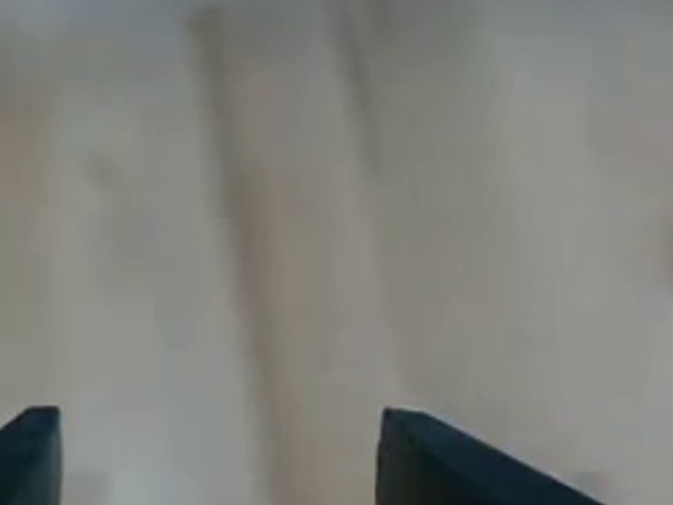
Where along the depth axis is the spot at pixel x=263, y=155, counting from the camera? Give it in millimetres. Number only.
267
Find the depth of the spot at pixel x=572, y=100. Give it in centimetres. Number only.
28.1
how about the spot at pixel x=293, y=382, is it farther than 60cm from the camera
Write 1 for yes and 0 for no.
0
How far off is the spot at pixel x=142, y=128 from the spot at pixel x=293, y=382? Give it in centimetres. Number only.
8.8
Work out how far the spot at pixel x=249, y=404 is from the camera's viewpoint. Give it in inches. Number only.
9.6
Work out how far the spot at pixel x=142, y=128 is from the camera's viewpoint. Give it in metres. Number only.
0.266
